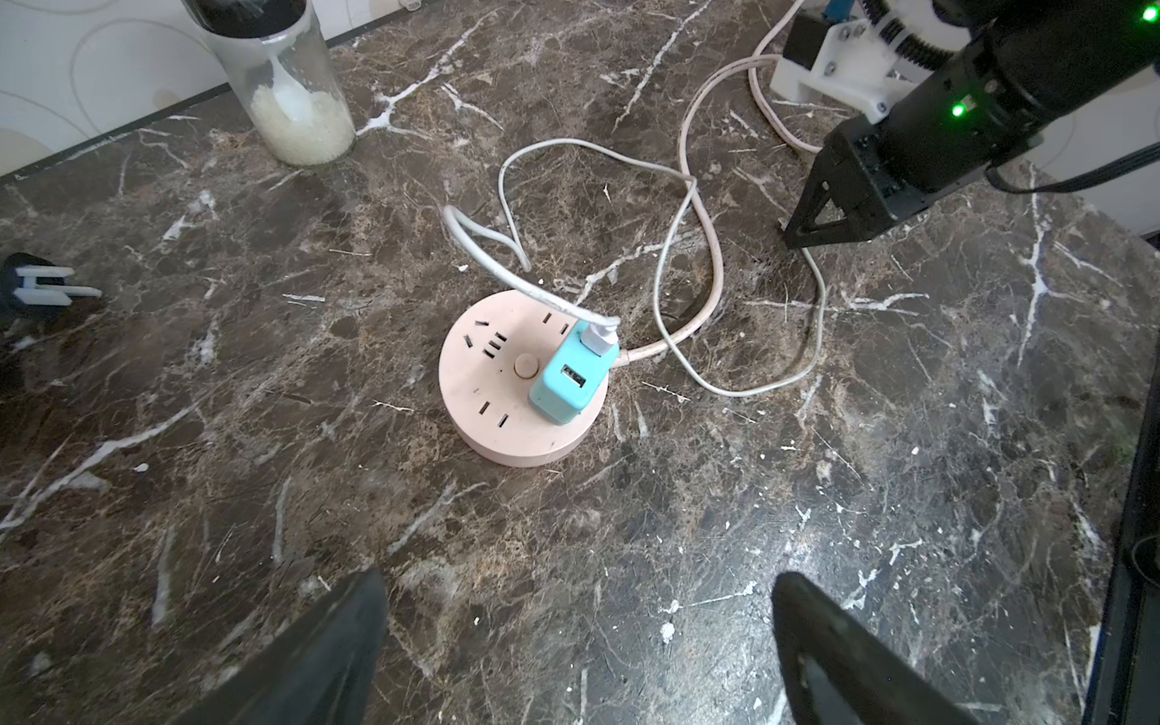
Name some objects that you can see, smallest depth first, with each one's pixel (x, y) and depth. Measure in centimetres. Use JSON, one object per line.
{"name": "blue usb charger", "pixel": [574, 373], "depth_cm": 19.4}
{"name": "pink round power strip", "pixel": [491, 359], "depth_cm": 24.1}
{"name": "glass jar", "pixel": [285, 80], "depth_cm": 26.0}

